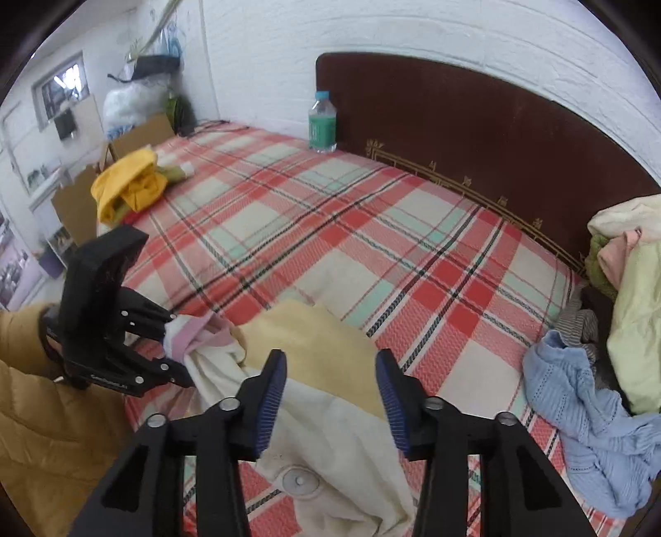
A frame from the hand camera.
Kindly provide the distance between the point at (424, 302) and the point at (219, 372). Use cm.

22.0 cm

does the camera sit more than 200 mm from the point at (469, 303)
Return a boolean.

true

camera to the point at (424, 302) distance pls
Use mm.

270 mm

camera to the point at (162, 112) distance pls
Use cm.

83.6 cm

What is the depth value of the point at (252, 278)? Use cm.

30.3 cm

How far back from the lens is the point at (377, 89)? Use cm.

37.0 cm

